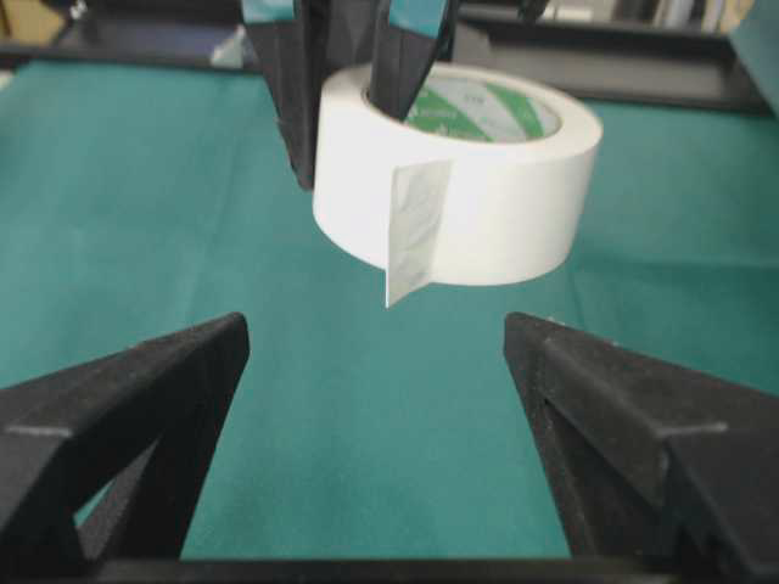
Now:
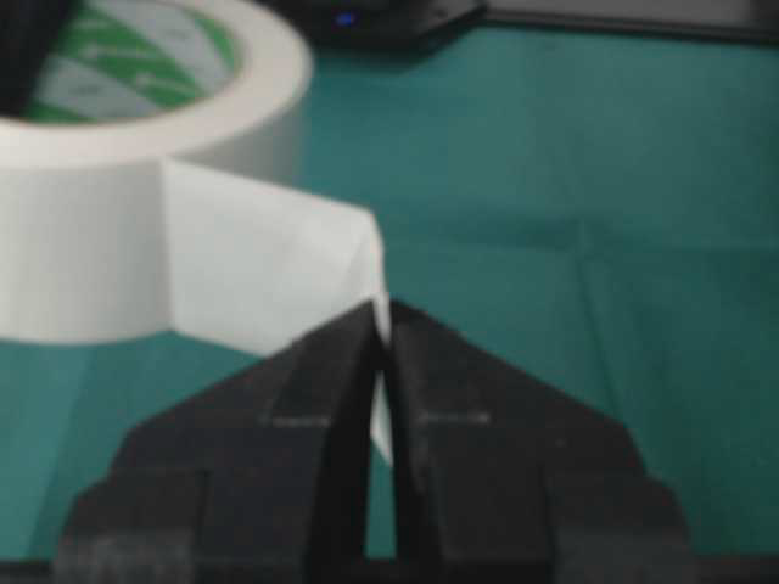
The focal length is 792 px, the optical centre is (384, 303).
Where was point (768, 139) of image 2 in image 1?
[768, 209]
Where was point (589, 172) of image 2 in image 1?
[616, 227]
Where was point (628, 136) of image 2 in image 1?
[650, 202]
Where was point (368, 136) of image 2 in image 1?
hidden
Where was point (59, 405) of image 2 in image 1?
hidden
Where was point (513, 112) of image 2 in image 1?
hidden
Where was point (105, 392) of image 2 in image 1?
hidden
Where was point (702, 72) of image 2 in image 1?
[714, 155]
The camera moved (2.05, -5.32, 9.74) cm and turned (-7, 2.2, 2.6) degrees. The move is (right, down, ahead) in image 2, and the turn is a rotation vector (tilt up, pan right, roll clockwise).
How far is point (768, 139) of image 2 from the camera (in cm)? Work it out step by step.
In image 1: (768, 209)
Lens distortion: small
Corrected for the turn = (768, 209) rotated by (7, -2.2, -2.6) degrees = (733, 95)
Shift in y = 95 − 139 = -44 px
Pixels from centre = 95 − 303 = -208 px
Depth = (focal length × move down − pixels from centre × move ahead) ÷ shift = (792 × (-5.32) − (-208) × 9.74) ÷ (-44) = (-4213.44 − (-2025.92)) ÷ (-44) = -2187.52 ÷ (-44) = 49.7 cm
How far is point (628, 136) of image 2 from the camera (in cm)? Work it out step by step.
In image 1: (650, 202)
Lens distortion: small
Corrected for the turn = (650, 202) rotated by (7, -2.2, -2.6) degrees = (615, 92)
Shift in y = 92 − 136 = -44 px
Pixels from centre = 92 − 303 = -211 px
Depth = (focal length × move down − pixels from centre × move ahead) ÷ shift = (792 × (-5.32) − (-211) × 9.74) ÷ (-44) = (-4213.44 − (-2055.14)) ÷ (-44) = -2158.3 ÷ (-44) = 49.1 cm
